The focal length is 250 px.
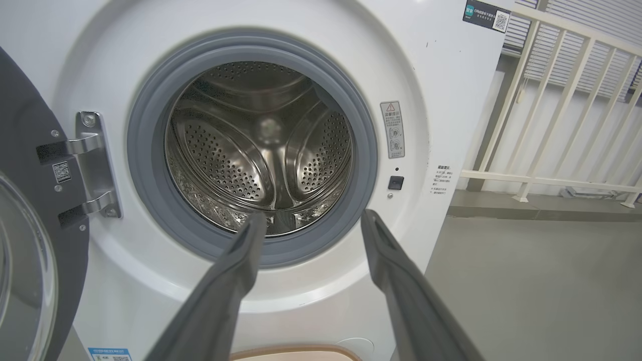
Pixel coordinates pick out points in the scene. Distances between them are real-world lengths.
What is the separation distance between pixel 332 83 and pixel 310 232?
0.738 feet

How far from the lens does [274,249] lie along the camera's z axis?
1.287 ft

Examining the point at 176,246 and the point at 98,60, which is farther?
the point at 176,246

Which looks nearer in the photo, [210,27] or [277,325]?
[210,27]

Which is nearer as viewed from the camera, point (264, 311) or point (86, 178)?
point (86, 178)

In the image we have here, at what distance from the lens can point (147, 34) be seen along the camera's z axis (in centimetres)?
25.1

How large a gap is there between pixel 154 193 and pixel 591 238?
2.406 meters

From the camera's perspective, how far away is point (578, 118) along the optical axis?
1445mm

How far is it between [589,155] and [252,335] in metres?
2.280

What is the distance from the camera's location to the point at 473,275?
102.6 centimetres

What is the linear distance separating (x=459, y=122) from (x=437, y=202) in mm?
115

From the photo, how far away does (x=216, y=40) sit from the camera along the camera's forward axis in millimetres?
266

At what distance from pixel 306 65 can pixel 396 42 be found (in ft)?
0.343

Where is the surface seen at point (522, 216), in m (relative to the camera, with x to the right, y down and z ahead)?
(1.299, 0.157, 1.539)

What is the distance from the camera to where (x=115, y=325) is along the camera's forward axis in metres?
0.404

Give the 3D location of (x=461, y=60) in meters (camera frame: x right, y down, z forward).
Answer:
(0.162, -0.153, 0.277)

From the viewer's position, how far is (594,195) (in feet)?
5.631

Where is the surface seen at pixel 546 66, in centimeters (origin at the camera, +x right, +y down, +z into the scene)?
(125.7, -70.0, 129.4)

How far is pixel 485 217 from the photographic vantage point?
1487 mm

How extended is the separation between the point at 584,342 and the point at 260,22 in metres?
1.322

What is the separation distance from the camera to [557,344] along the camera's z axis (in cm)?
75.7
